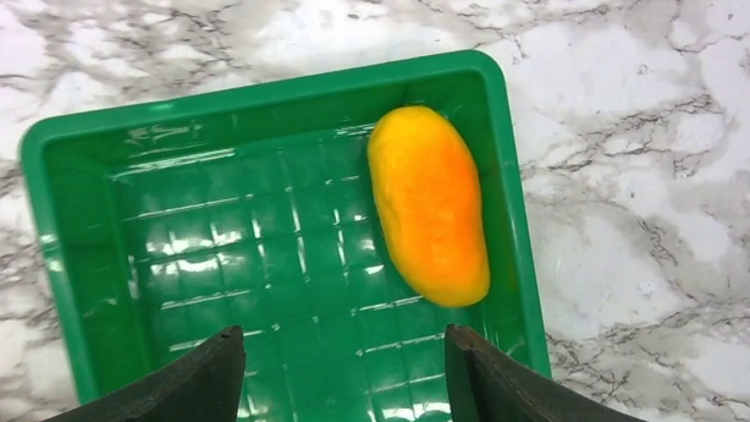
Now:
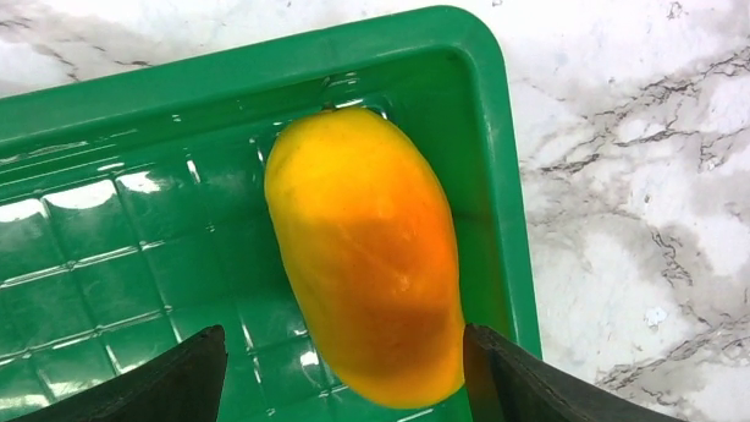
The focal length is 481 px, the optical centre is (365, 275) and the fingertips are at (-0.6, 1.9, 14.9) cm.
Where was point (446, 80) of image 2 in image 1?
[474, 93]
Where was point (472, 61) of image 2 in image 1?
[485, 78]
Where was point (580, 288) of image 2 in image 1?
[582, 256]
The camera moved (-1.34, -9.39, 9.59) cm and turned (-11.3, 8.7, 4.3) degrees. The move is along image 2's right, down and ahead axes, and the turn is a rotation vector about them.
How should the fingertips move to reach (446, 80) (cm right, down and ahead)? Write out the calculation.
Match in image 1: (474, 93)
Lens distortion: small
Corrected for the turn = (474, 93) rotated by (11.3, -8.7, -4.3) degrees = (388, -26)
Parallax in y = -26 − 80 = -106 px
Pixels from centre = -26 − 275 = -301 px
Depth = (focal length × move down − pixels from centre × move ahead) / parallax = (481 × (-9.39) − (-301) × 9.59) / (-106) = (-4516.59 − (-2886.59)) / (-106) = -1630 / (-106) = 15.4 cm
Right of the camera = (x − centre x) × depth / focal length = (446 − 365) × 15.4 / 481 = 2.6 cm
Down from the camera = (y − centre y) × depth / focal length = (80 − 275) × 15.4 / 481 = -6.2 cm
Offset = (right, down, depth) − fingertips = (2.6, -6.2, 15.4) − (-0.6, 1.9, 14.9) = (3.2, -8.1, 0.5) cm
Between the fingers? no
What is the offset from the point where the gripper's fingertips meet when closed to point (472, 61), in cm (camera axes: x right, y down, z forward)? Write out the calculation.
Match in image 1: (485, 78)
Lens distortion: small
Corrected for the turn = (485, 78) rotated by (11.3, -8.7, -4.3) degrees = (398, -44)
Parallax in y = -44 − 61 = -105 px
Pixels from centre = -44 − 275 = -319 px
Depth = (focal length × move down − pixels from centre × move ahead) / parallax = (481 × (-9.39) − (-319) × 9.59) / (-105) = (-4516.59 − (-3059.21)) / (-105) = -1457.38 / (-105) = 13.9 cm
Right of the camera = (x − centre x) × depth / focal length = (472 − 365) × 13.9 / 481 = 3.1 cm
Down from the camera = (y − centre y) × depth / focal length = (61 − 275) × 13.9 / 481 = -6.2 cm
Offset = (right, down, depth) − fingertips = (3.1, -6.2, 13.9) − (-0.6, 1.9, 14.9) = (3.7, -8.1, -1.0) cm
Between the fingers? no
